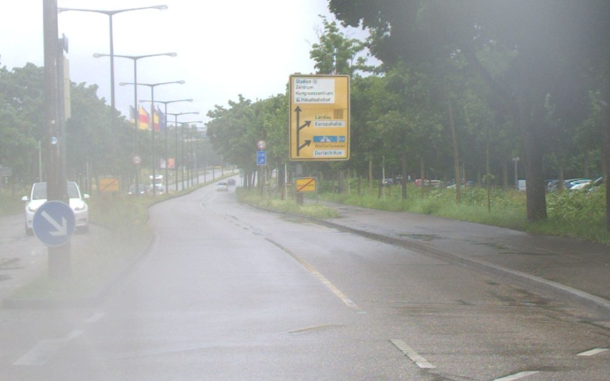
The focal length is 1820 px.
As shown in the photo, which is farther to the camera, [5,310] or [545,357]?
[5,310]

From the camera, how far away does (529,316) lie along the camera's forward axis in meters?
22.1

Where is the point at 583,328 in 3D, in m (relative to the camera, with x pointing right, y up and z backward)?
(3.08, -1.52, -20.28)

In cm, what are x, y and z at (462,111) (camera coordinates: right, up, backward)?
(621, 311, -7198)

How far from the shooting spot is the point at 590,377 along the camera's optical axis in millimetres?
14192

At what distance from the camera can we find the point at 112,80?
23.5m

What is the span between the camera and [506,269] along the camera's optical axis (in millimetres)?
31604

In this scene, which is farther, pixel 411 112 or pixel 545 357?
pixel 411 112

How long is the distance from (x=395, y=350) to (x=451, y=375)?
8.22ft

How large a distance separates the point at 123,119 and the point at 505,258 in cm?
1208

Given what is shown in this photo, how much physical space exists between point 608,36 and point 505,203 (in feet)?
71.9

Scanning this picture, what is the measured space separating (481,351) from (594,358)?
41.6 inches

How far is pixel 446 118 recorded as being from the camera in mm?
71106

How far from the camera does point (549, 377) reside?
14.6 metres

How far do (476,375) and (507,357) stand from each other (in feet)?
6.67

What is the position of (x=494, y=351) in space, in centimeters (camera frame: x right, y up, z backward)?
(172, -145, -1664)

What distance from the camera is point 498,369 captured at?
15.0 metres

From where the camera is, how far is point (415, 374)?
46.7ft

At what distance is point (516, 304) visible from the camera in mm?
24106

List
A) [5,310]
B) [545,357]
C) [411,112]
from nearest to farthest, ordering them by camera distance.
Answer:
[545,357] → [5,310] → [411,112]

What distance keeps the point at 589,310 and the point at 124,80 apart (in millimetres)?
6658

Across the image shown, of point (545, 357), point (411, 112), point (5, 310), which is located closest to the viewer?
point (545, 357)
